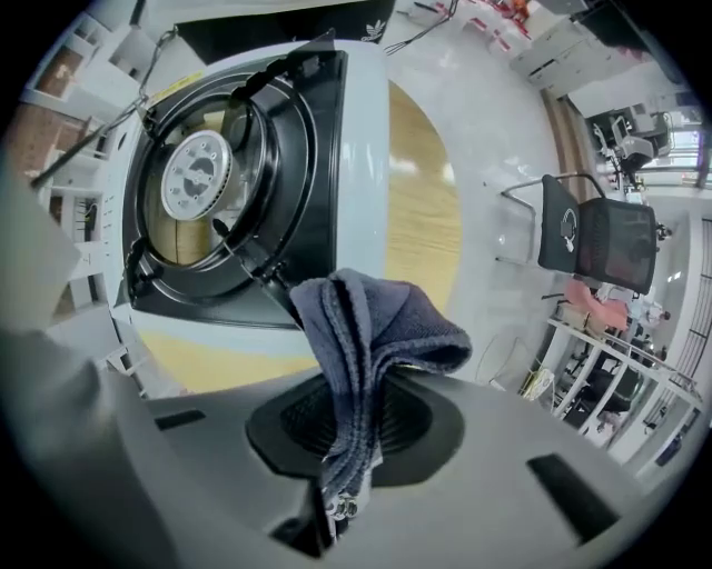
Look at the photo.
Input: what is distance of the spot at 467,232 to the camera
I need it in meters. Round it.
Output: Depth: 0.93 meters.
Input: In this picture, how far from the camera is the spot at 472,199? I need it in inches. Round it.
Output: It's roughly 35 inches from the lens.
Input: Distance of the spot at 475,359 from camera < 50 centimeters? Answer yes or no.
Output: No.
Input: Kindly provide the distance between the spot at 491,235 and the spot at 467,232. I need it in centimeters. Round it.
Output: 22 centimeters
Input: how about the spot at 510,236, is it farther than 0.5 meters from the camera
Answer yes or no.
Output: Yes.
